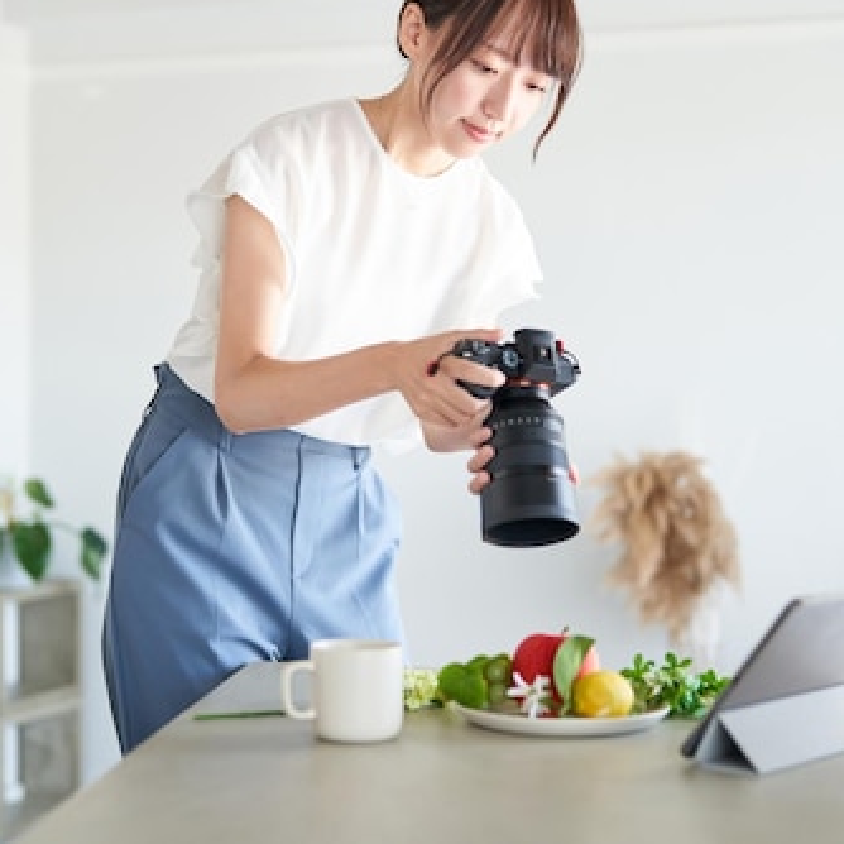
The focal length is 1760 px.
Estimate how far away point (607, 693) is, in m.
1.481
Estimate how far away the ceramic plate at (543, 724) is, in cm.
144.7
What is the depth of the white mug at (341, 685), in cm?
142.4
